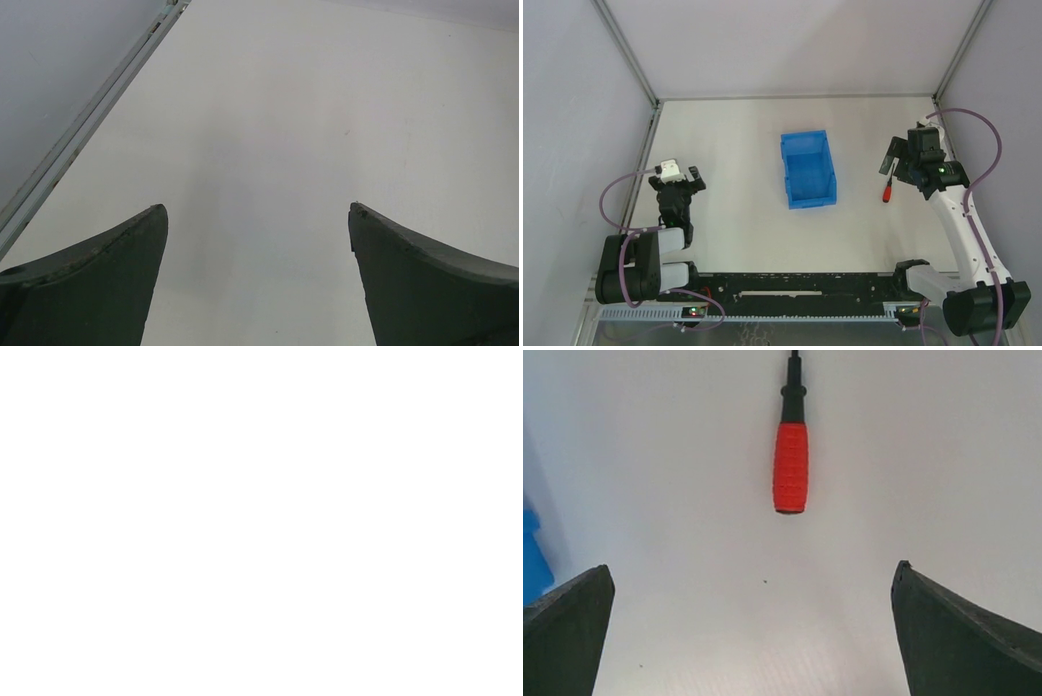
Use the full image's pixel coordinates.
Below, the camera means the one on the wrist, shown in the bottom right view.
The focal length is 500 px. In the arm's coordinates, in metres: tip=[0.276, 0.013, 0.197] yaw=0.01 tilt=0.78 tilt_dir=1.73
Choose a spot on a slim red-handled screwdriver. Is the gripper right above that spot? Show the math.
Slim red-handled screwdriver: pixel (792, 466)
Going straight down, the gripper lands at: (791, 516)
Error right in the image: about 0.000 m
Error up in the image: about 0.032 m
Image right, in the arm's axes = (cos(yaw), sin(yaw)) = (cos(0.01), sin(0.01)) = (1.000, 0.010)
Image up, in the arm's axes = (-sin(yaw), cos(yaw)) = (-0.010, 1.000)
Move = error right * image right + error up * image up = 0.000 * (1.000, 0.010) + 0.032 * (-0.010, 1.000) = (0.000, 0.032) m
New position = tip + move = (0.276, 0.013) + (0.000, 0.032) = (0.276, 0.045) m
Distance to move = sqrt(0.000^2 + 0.032^2) = 0.032 m
Lined up (within 0.02 m)? 0.032 >= 0.02, so no
